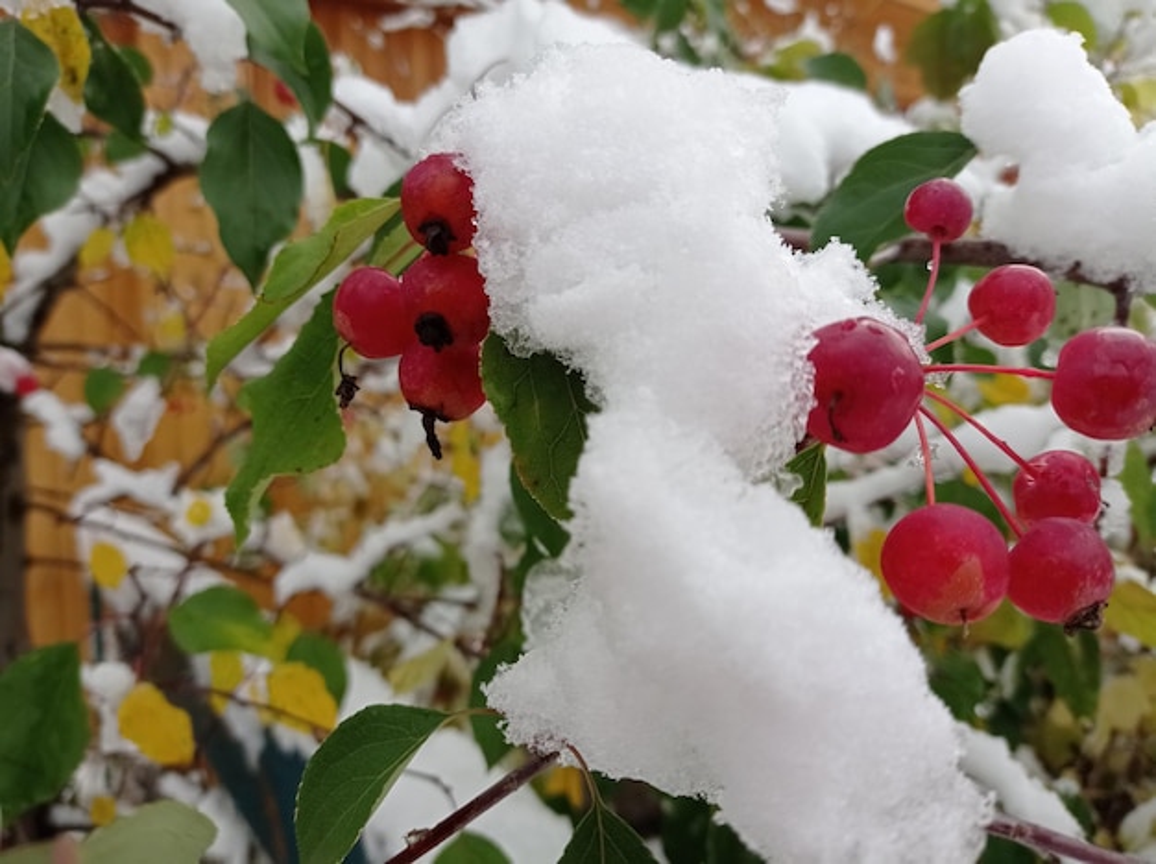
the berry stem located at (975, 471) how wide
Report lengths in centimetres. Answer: Best guess: 0.1 cm.
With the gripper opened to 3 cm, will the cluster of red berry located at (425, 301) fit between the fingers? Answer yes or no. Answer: yes
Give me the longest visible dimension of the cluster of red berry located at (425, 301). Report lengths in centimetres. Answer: Looks like 3.6 cm.
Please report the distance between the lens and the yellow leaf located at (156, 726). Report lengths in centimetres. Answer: The depth is 34.2 cm.
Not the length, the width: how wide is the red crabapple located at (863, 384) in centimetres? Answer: It's about 1.4 cm across.
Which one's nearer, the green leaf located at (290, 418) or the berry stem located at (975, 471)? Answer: The berry stem sits closer.
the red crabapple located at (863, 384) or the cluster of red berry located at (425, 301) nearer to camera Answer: The red crabapple sits closer.
